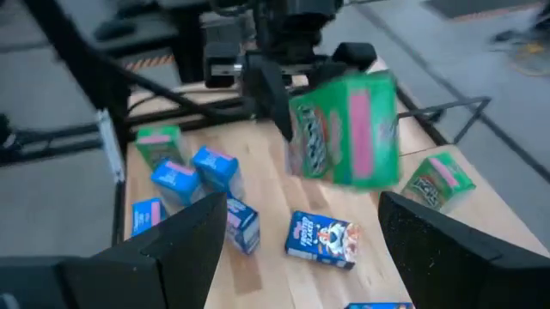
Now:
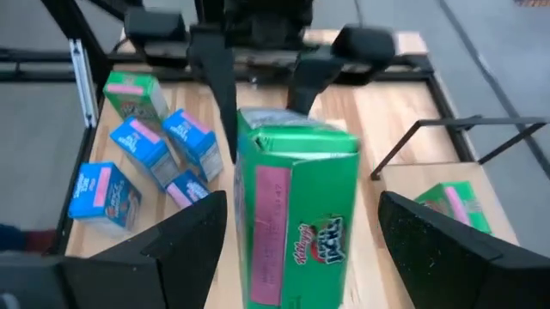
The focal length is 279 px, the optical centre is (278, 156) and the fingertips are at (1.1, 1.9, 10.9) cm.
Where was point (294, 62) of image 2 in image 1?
[311, 70]
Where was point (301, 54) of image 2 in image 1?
[315, 64]
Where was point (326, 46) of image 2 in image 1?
[329, 58]
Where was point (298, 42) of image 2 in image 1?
[313, 55]
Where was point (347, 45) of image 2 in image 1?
[346, 53]
